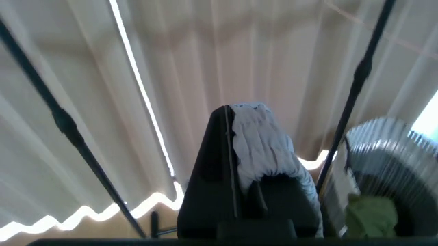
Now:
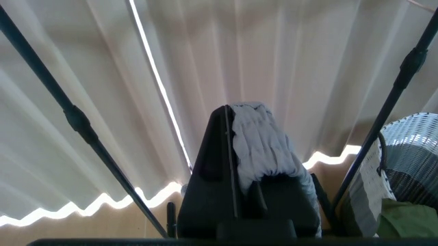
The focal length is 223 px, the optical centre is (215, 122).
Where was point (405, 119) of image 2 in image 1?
[368, 123]
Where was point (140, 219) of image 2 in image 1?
[123, 231]
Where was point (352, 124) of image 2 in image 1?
[324, 130]
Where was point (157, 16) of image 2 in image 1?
[141, 30]
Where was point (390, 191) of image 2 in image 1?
[355, 187]
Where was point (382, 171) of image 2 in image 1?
[349, 169]
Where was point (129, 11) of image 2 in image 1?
[114, 25]
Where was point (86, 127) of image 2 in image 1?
[73, 129]
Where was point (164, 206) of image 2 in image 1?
[148, 216]
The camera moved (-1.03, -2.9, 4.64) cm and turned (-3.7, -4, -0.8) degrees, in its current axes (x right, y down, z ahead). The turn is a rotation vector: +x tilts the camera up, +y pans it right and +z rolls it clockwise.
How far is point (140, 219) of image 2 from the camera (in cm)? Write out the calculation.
In image 1: (123, 231)
Lens distortion: small
Corrected for the turn = (123, 231) rotated by (3.7, 4, 0.8) degrees = (142, 210)
Parallax in y = 210 - 219 = -9 px, too small to triangulate
Depth ≈ 109.7 cm
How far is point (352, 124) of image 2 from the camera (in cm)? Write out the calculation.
In image 1: (324, 130)
Lens distortion: small
Corrected for the turn = (324, 130) rotated by (3.7, 4, 0.8) degrees = (344, 117)
Parallax in x = 344 - 352 = -8 px, too small to triangulate
Depth ≈ 99.5 cm
